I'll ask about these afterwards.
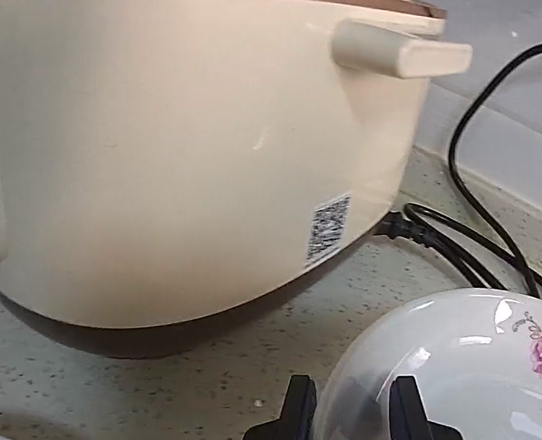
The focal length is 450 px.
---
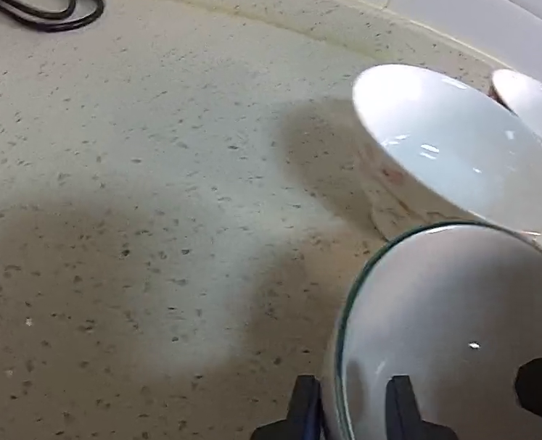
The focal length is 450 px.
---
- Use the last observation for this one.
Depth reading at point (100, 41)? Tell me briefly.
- Around 27.0 cm.
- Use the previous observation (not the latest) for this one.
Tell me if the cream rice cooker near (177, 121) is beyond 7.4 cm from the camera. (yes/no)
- Yes.
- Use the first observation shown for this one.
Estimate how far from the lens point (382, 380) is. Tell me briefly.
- 13.0 cm.
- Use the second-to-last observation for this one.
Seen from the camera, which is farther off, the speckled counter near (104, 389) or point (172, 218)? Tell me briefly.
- That would be the speckled counter near (104, 389).
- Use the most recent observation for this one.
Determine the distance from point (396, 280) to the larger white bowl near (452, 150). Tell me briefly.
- Somewhere around 12.6 cm.
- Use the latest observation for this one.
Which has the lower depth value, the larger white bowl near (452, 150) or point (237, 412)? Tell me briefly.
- Point (237, 412), it seems.
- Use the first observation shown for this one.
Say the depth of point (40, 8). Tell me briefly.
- The camera is 9.6 cm from point (40, 8).
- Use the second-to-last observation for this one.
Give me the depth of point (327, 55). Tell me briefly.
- It's roughly 13.3 cm from the lens.
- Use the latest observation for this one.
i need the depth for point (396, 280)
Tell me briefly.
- It's about 12.2 cm away.
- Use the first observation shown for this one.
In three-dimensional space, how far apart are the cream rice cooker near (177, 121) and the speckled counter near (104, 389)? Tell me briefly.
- Roughly 12.3 cm in a straight line.
